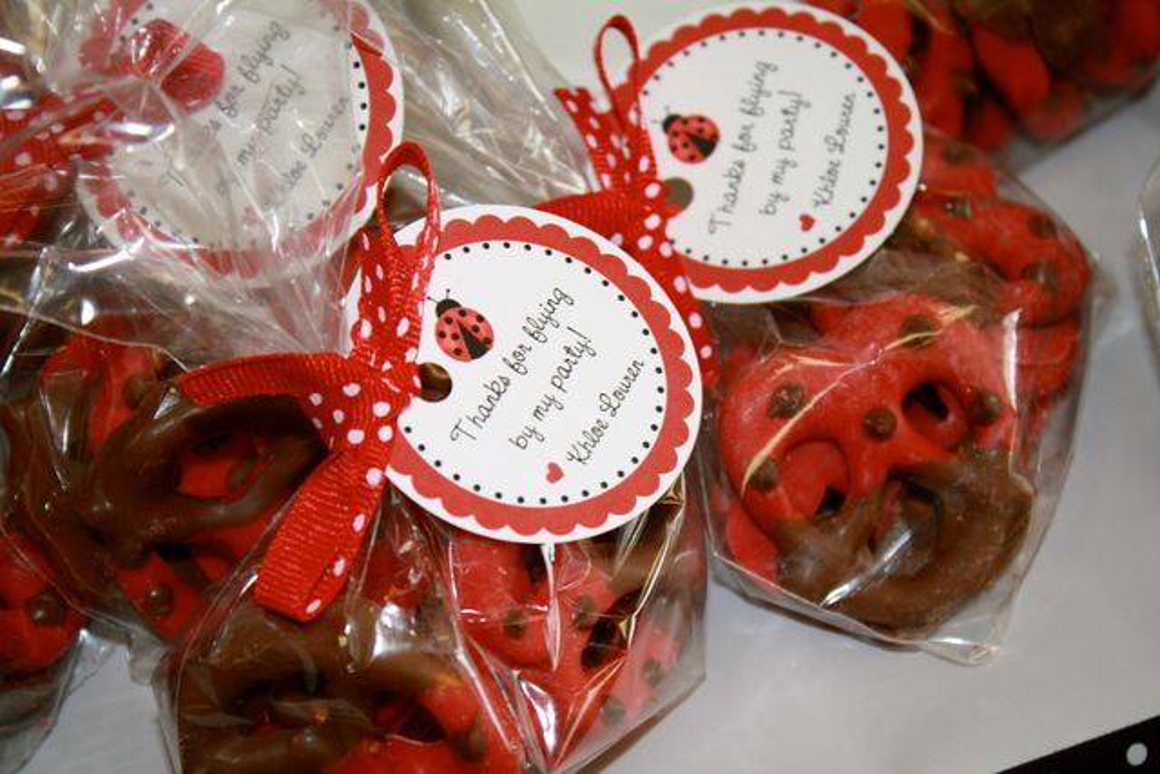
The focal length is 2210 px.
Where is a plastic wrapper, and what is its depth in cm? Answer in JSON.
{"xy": [905, 419], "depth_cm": 39.9}
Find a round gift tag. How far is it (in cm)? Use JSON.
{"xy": [542, 381], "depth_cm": 37.7}
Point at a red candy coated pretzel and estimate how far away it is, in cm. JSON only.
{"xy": [878, 463], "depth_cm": 39.7}
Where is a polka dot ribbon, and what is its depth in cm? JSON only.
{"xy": [341, 412], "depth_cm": 36.6}
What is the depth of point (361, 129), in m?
0.39
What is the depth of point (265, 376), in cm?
36.3
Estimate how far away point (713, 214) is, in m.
0.42
